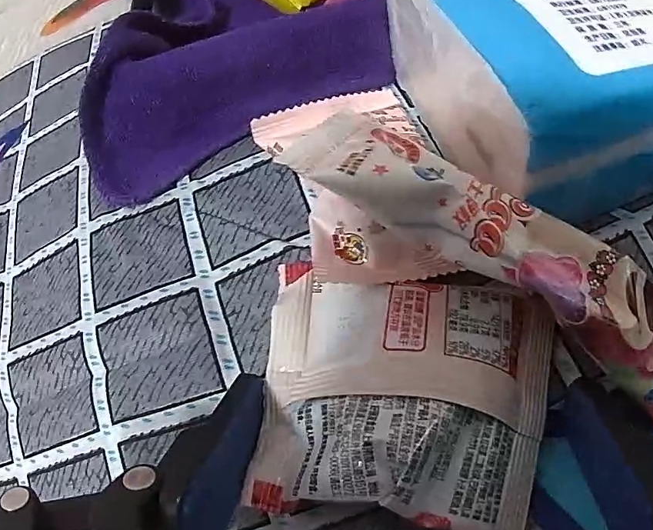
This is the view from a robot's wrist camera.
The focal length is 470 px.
Roughly how far is the point at 365,8 from the point at 283,387 in the actual scene?
a) 0.126 m
b) 0.062 m
a
Camera-to-point at 586,200 range?
a) 0.169 m
b) 0.115 m
b
In this picture, how far from the camera is the point at 283,387?
a) 0.160 m
b) 0.109 m
b
Could you estimate how far the point at 365,8 is from the camera?
a) 0.268 m
b) 0.148 m
b
Is the point at 44,100 out past 0.3 m from the camera?
a) Yes
b) No
b
